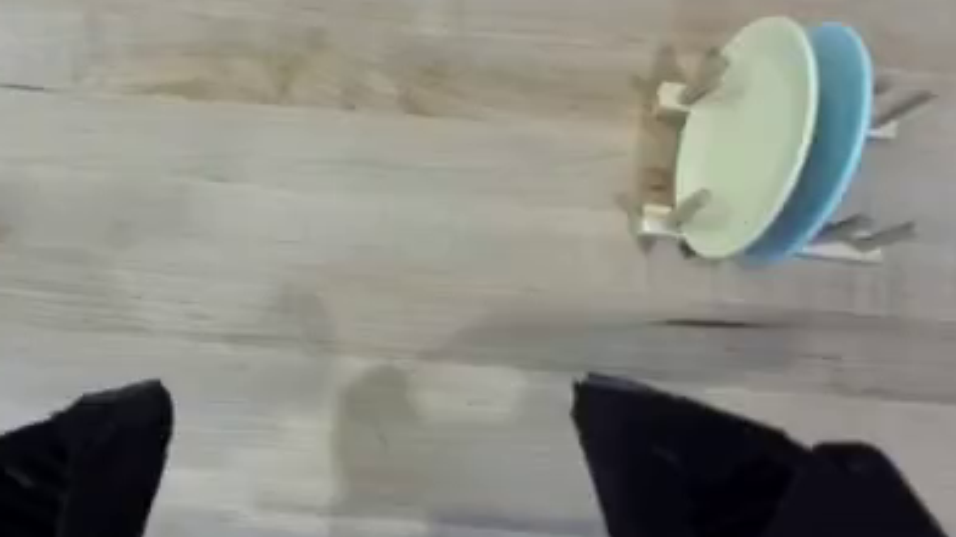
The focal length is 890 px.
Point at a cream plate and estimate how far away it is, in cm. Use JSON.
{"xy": [748, 129], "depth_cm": 42.3}
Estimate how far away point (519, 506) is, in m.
0.488
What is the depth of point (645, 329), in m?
0.490
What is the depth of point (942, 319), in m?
0.486
